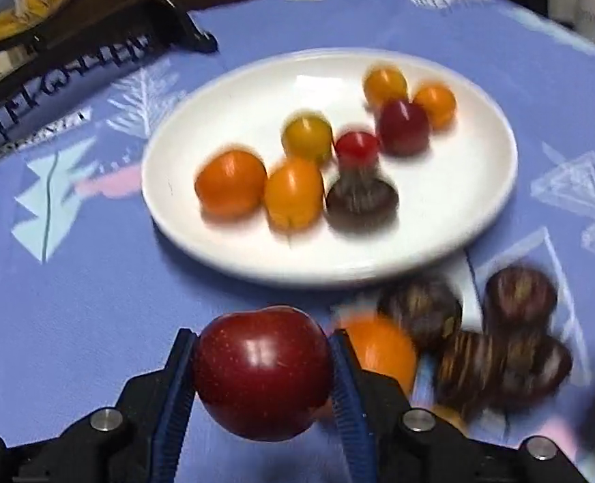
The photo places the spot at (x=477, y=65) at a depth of 0.37m.
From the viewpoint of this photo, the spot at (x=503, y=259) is 0.22m away.
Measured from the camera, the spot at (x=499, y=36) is 0.41m away.
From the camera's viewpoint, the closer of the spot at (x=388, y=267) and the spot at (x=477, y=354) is the spot at (x=477, y=354).
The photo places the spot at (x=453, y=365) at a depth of 0.15m.
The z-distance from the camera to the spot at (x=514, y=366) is 0.15m.
